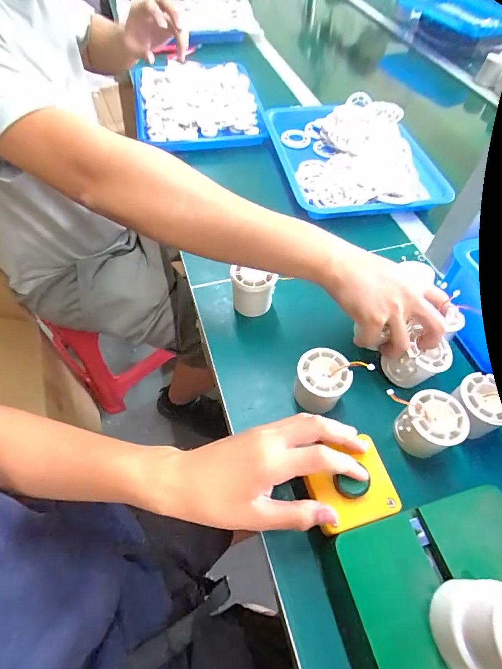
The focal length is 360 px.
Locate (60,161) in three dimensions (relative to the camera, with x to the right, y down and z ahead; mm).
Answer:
(-181, -165, 346)

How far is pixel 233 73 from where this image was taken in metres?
0.828

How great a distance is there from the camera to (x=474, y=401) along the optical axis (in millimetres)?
362

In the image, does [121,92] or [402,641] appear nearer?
[402,641]

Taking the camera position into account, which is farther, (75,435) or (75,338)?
(75,338)

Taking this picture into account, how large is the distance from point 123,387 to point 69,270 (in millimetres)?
521

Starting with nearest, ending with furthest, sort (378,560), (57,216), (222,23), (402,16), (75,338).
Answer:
(378,560) → (57,216) → (75,338) → (222,23) → (402,16)

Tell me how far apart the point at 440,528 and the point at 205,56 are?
122.0 cm

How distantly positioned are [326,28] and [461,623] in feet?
9.229

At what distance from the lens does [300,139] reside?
738 millimetres

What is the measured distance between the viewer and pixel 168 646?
40.7 cm

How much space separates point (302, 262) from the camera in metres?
0.363

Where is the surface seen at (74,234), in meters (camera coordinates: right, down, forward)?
(-0.321, -0.182, 0.661)

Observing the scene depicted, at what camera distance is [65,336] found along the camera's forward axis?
978 millimetres

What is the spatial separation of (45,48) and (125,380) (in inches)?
32.65

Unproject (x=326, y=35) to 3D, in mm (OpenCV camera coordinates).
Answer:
(448, -1771, 2152)

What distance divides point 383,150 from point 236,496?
64.8 centimetres

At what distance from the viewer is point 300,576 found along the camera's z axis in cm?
33.7

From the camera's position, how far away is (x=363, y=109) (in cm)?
73.8

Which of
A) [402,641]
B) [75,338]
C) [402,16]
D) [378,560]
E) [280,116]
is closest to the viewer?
[402,641]

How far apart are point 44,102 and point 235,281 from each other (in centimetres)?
25.1

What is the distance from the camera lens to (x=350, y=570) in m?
0.292
